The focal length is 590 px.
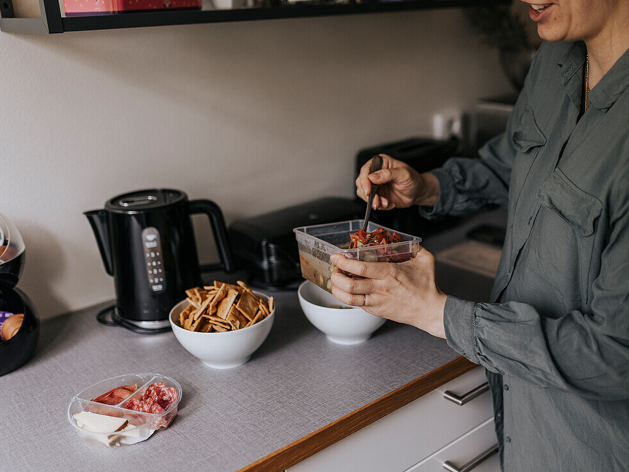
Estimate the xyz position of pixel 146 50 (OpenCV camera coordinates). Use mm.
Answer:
(-368, -406, 1301)

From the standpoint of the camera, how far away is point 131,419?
92 centimetres

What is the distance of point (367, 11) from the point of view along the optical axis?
1278mm

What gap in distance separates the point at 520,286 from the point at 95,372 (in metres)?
0.78

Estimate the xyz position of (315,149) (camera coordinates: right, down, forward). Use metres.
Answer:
(0.00, -0.24, 1.66)

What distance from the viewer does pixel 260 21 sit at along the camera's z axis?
1.45 m

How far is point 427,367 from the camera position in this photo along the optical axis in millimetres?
1097

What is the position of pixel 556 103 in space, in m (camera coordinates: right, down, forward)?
(0.43, -0.23, 1.04)

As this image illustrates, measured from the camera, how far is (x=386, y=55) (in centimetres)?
174

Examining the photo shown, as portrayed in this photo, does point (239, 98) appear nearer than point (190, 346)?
No

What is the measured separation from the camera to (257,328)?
1062 mm

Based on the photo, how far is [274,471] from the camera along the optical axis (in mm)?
872

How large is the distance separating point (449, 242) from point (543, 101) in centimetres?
75

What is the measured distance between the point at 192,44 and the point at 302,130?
1.27 ft

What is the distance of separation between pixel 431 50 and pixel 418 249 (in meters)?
1.08

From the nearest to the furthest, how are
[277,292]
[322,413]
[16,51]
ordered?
[322,413] → [16,51] → [277,292]

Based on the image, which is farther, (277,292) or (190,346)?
(277,292)

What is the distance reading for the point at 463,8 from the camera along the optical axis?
191 cm

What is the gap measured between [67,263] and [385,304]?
761mm

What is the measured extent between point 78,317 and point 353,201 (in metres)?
0.73

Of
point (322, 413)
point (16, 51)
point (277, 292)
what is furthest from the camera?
point (277, 292)

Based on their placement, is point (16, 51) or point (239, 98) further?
point (239, 98)

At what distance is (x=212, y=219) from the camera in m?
1.28
